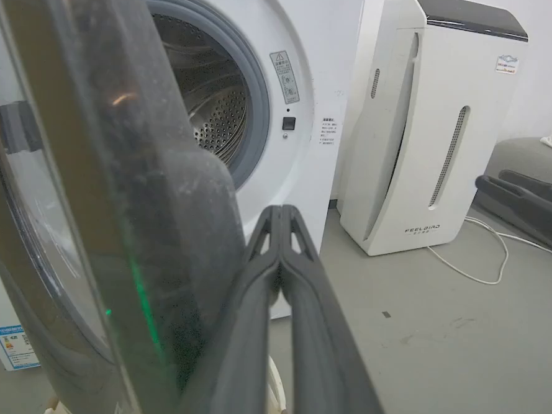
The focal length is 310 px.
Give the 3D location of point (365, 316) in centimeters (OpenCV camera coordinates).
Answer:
(22.5, 28.0, 77.2)

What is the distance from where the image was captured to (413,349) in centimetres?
69.8

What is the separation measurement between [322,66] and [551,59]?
1439mm

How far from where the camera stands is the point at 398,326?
2.479 feet

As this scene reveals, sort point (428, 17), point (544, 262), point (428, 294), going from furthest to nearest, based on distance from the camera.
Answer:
point (544, 262) > point (428, 294) > point (428, 17)

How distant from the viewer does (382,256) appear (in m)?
1.00

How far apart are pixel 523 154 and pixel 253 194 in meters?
1.22

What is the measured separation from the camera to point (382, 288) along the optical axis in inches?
34.08

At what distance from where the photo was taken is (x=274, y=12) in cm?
41.6

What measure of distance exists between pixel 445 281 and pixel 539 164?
0.67 meters

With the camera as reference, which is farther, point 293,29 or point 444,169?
point 444,169

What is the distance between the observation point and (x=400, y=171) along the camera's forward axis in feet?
2.75

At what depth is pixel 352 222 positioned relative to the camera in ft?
3.50

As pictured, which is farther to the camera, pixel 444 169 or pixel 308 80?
pixel 444 169

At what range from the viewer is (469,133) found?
851 millimetres

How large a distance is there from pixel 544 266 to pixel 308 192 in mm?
1021

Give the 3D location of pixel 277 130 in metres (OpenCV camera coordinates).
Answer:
(0.001, -0.128, 0.507)

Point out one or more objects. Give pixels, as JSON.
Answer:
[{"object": "thin white cord", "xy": [482, 283]}]
